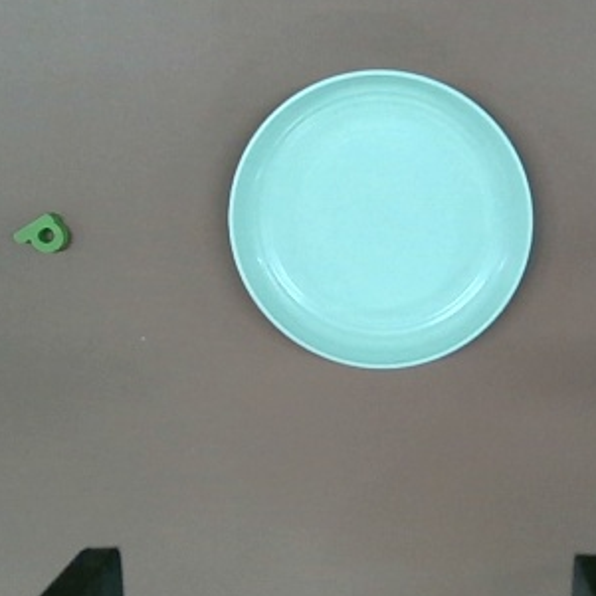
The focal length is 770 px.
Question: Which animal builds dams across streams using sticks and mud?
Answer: The beaver

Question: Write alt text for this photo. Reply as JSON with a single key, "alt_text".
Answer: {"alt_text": "A round pale turquoise plate and a small green character-shaped piece on a plain brownish-grey surface, seen from above."}

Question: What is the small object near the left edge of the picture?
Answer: It is a small green piece shaped like a letter or number, with a round hole in it.

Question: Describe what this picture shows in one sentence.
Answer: A view from above shows a round, light turquoise plate and a small green piece with a hole in it on a plain brownish-grey surface, with dark gripper tips at the bottom corners.

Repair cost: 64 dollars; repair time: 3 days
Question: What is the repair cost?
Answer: The repair cost is 64 dollars.

Question: Does a 50 centimetres opening suffice to grasp the green plate at pixel [383, 218] across its width?
Answer: yes

